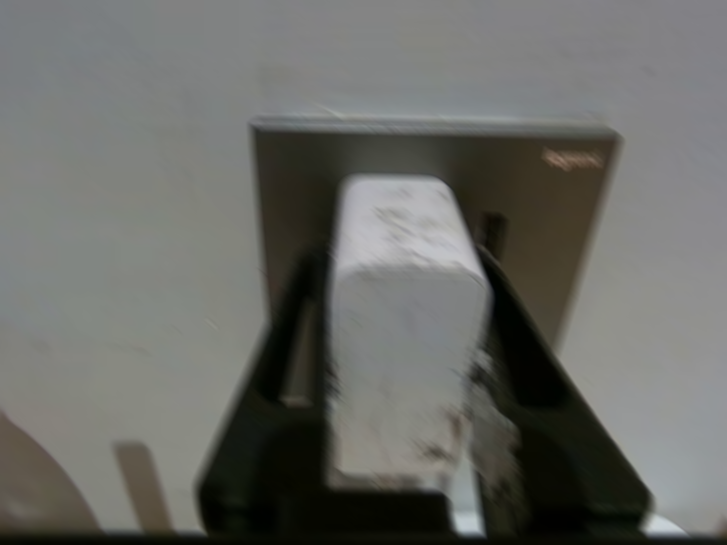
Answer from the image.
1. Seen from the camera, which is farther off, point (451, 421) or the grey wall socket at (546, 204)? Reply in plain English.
Between point (451, 421) and the grey wall socket at (546, 204), the more distant from the lens is the grey wall socket at (546, 204).
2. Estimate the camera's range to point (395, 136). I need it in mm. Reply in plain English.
The estimated depth of point (395, 136) from the camera is 120 mm.
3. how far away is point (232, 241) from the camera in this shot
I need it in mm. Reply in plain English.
The image puts point (232, 241) at a depth of 144 mm.
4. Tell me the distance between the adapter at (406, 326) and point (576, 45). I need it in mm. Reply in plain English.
The real-world distance between the adapter at (406, 326) and point (576, 45) is approximately 81 mm.
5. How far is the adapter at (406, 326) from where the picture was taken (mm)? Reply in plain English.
The adapter at (406, 326) sits 96 mm from the camera.
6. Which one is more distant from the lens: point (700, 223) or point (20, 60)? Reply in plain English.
Looking at point (700, 223) and point (20, 60), the one further back is point (700, 223).
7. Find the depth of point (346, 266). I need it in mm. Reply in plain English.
The distance between the camera and point (346, 266) comes out to 92 mm.
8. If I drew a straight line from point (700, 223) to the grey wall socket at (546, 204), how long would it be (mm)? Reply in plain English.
The direct distance between point (700, 223) and the grey wall socket at (546, 204) works out to 52 mm.
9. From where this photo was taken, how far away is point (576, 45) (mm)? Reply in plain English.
Looking through the camera, point (576, 45) is about 119 mm away.
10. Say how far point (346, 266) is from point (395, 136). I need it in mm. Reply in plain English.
The distance of point (346, 266) from point (395, 136) is about 44 mm.
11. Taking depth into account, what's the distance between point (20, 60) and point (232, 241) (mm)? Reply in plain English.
Point (20, 60) and point (232, 241) are 68 mm apart.
